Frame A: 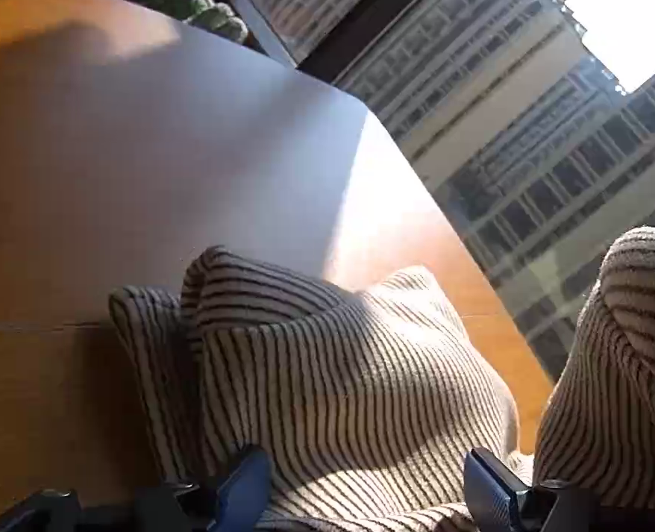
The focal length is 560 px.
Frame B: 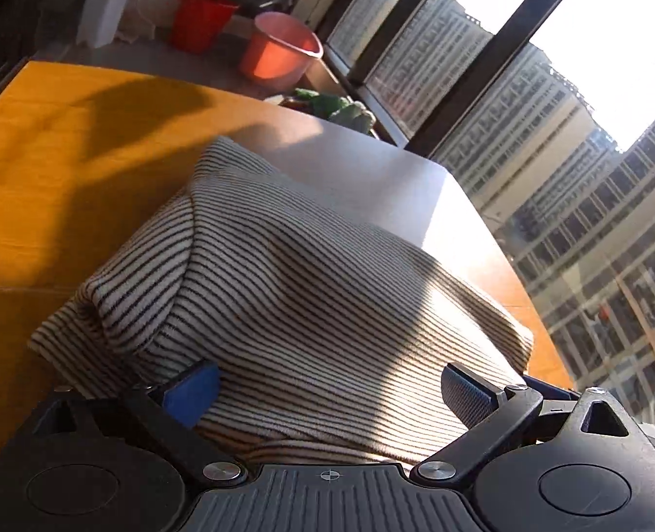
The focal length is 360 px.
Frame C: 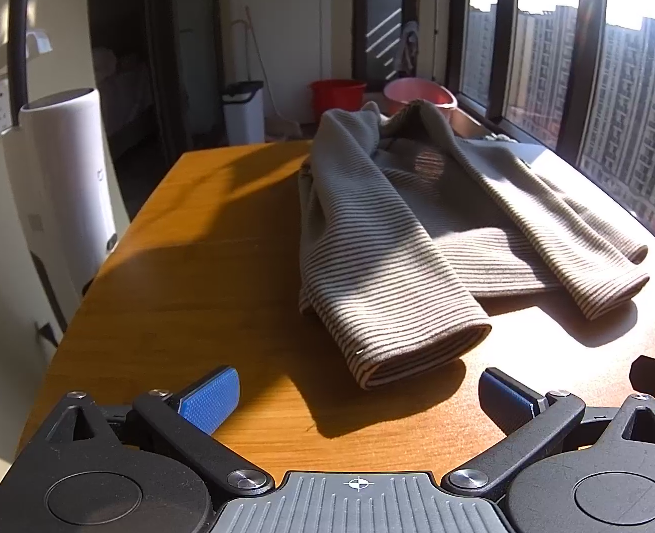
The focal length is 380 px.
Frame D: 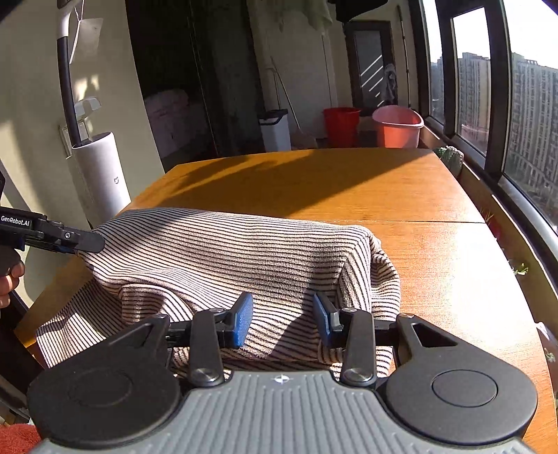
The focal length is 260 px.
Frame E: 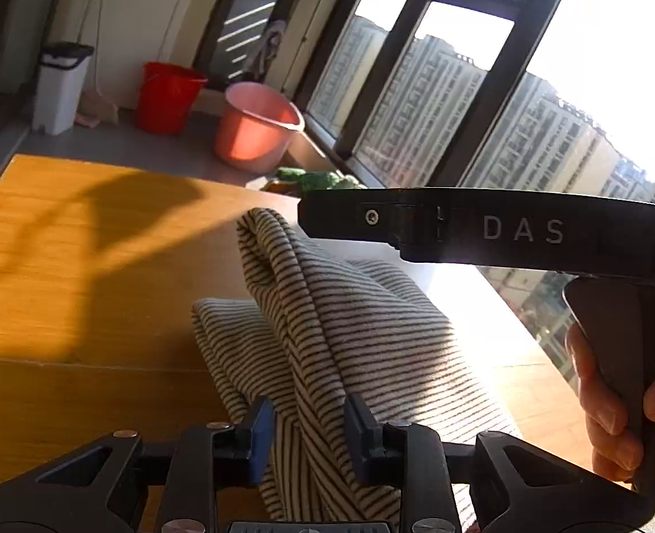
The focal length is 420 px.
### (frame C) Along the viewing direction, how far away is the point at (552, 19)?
The range from the camera to the point at (552, 19) is 112.5 cm.

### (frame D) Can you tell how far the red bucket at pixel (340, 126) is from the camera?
The z-distance from the camera to the red bucket at pixel (340, 126) is 196.8 cm.

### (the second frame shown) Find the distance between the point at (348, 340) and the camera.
From the lens, the point at (348, 340) is about 15.8 cm away.

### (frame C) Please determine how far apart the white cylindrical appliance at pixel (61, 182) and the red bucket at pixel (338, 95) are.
Straight-line distance, the white cylindrical appliance at pixel (61, 182) to the red bucket at pixel (338, 95): 192.9 cm.

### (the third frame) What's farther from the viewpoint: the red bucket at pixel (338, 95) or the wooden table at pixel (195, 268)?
Given the red bucket at pixel (338, 95) and the wooden table at pixel (195, 268), the farther one from the lens is the red bucket.

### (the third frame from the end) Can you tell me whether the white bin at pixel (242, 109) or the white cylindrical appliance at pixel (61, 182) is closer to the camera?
Between the white bin at pixel (242, 109) and the white cylindrical appliance at pixel (61, 182), the one more in the foreground is the white cylindrical appliance.

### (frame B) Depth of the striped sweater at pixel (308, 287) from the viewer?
The striped sweater at pixel (308, 287) sits 16.6 cm from the camera.

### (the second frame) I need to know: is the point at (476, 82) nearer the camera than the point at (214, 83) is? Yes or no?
Yes

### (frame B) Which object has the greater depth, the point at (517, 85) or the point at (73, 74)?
Comparing how far the point at (517, 85) and the point at (73, 74) are from the camera, the farther is the point at (517, 85).

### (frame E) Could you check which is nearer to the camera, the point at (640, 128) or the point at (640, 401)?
Between the point at (640, 128) and the point at (640, 401), the one more in the foreground is the point at (640, 401).

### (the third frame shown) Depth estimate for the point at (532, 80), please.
The depth of the point at (532, 80) is 139.7 cm.

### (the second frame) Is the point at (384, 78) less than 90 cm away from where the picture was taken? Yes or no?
No

